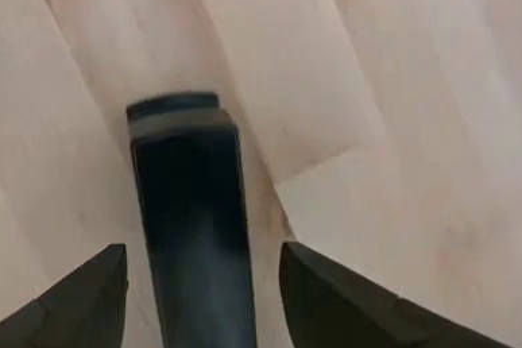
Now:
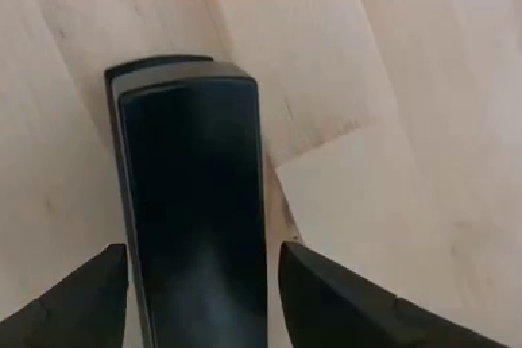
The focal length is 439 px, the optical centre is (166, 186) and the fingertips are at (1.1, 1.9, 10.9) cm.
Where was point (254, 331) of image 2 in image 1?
[244, 323]
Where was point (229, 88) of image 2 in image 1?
[217, 135]
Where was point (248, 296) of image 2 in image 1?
[239, 294]
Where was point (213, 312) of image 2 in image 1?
[210, 307]
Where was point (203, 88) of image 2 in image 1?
[196, 135]
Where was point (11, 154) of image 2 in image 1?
[51, 175]
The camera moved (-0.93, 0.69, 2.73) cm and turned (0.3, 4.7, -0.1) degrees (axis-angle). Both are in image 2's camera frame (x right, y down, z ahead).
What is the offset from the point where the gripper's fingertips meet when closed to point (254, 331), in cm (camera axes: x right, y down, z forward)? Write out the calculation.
In image 1: (244, 323)
Lens distortion: small
With the camera's turn undone = (244, 323) rotated by (-0.3, -4.7, 0.1) degrees = (207, 324)
Shift in x = 207 - 254 = -47 px
Pixels from centre = 207 - 166 = 41 px
Depth = (focal length * move right - pixels from centre * move ahead) / shift = (439 * (-0.93) - 41 * 2.73) / (-47) = (-408.27 - 111.93) / (-47) = -520.2 / (-47) = 11.1 cm
Right of the camera = (x - centre x) * depth / focal length = (254 - 166) * 11.1 / 439 = 2.2 cm
Down from the camera = (y - centre y) * depth / focal length = (331 - 186) * 11.1 / 439 = 3.7 cm
Offset = (right, down, depth) - fingertips = (2.2, 3.7, 11.1) - (1.1, 1.9, 10.9) = (1.1, 1.8, 0.2) cm
Between the fingers? maybe
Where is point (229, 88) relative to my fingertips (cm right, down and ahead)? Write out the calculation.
In image 1: (217, 135)
Lens distortion: small
With the camera's turn undone = (217, 135) rotated by (-0.3, -4.7, 0.1) degrees = (181, 138)
Shift in y = 138 - 88 = 50 px
Pixels from centre = 138 - 186 = -48 px
Depth = (focal length * move down - pixels from centre * move ahead) / shift = (439 * 0.69 - (-48) * 2.73) / 50 = (302.91 - (-131.04)) / 50 = 433.95 / 50 = 8.7 cm
Right of the camera = (x - centre x) * depth / focal length = (229 - 166) * 8.7 / 439 = 1.2 cm
Down from the camera = (y - centre y) * depth / focal length = (88 - 186) * 8.7 / 439 = -1.9 cm
Offset = (right, down, depth) - fingertips = (1.2, -1.9, 8.7) - (1.1, 1.9, 10.9) = (0.1, -3.8, -2.2) cm
Between the fingers? no
